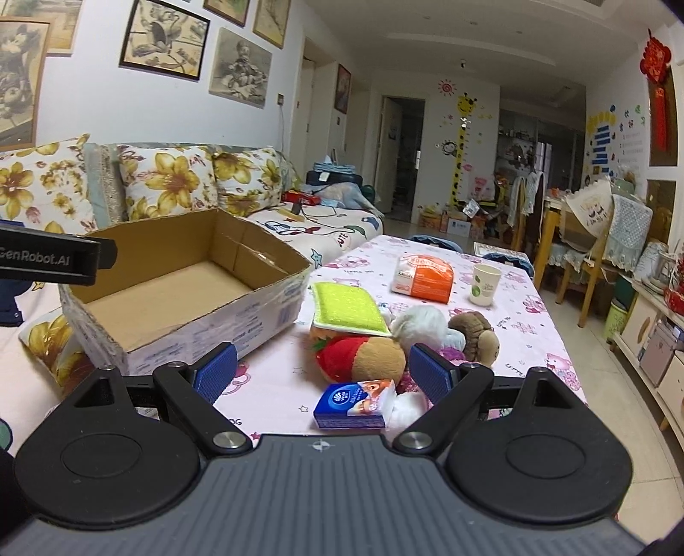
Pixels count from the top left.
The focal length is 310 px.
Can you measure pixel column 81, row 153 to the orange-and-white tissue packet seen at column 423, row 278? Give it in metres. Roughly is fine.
Roughly 1.14 m.
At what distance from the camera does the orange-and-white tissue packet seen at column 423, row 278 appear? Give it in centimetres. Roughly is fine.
Roughly 54 cm.
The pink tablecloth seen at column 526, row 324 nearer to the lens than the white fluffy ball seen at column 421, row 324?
No.
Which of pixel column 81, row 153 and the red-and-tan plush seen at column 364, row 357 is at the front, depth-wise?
The red-and-tan plush seen at column 364, row 357.
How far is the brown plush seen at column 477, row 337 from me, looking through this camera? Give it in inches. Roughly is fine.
Roughly 14 in.
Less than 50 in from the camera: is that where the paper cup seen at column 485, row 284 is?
Yes.
